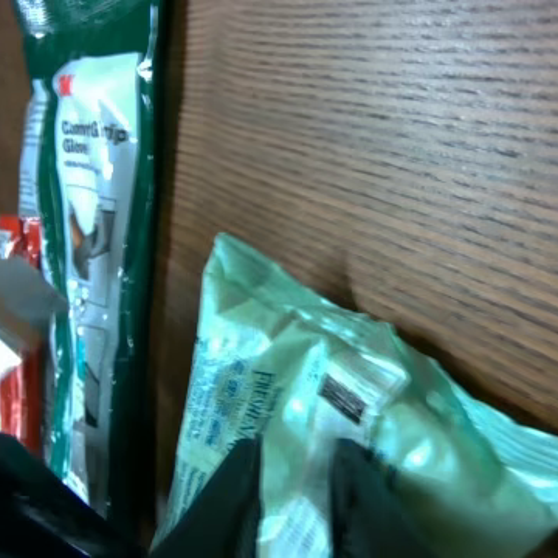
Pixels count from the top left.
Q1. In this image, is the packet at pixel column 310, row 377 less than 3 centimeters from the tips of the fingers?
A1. Yes

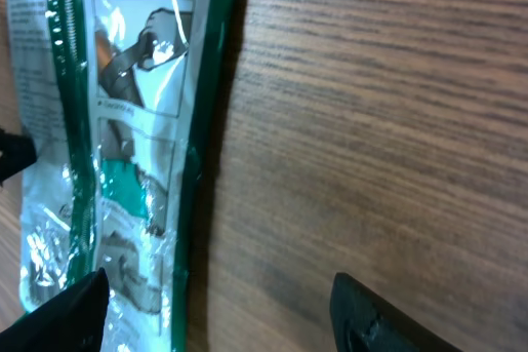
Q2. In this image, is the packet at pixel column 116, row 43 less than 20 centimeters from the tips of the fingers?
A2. Yes

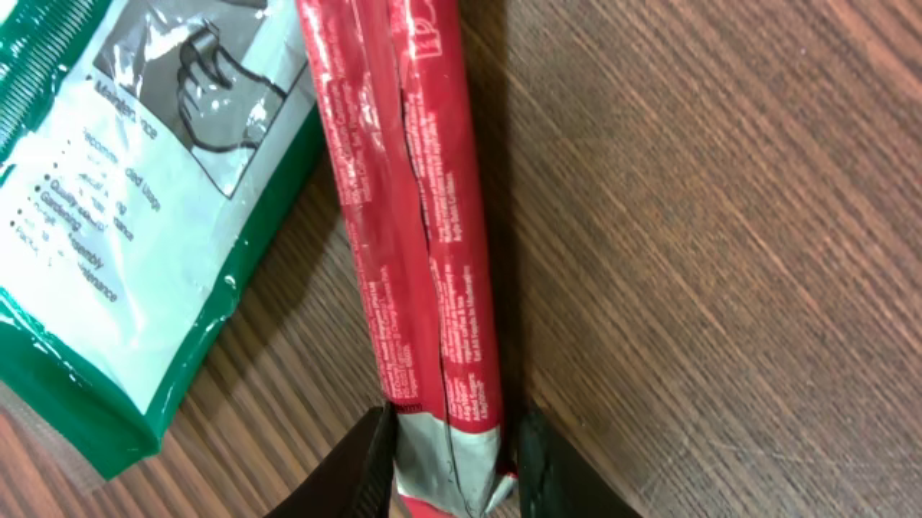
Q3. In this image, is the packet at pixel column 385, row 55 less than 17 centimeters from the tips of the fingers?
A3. Yes

